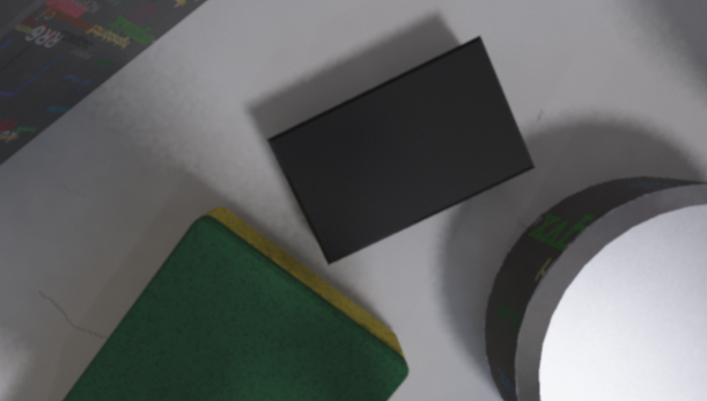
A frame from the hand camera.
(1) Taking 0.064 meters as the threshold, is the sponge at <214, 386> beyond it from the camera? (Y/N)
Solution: Y
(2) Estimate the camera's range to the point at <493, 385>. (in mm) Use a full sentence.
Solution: The point at <493, 385> appears at a camera distance of 163 millimeters.
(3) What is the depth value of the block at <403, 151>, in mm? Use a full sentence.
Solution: Measured from the camera, the block at <403, 151> is 137 millimeters away.
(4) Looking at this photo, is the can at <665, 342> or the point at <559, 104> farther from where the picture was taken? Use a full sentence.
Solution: For the can at <665, 342> versus the point at <559, 104>, the deeper object is the point at <559, 104>.
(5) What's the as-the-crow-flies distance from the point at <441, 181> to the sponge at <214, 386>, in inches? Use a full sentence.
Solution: As the crow flies, the point at <441, 181> to the sponge at <214, 386> is 3 inches.
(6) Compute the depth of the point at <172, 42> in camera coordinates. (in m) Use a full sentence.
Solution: The point at <172, 42> appears at a camera distance of 0.15 meters.
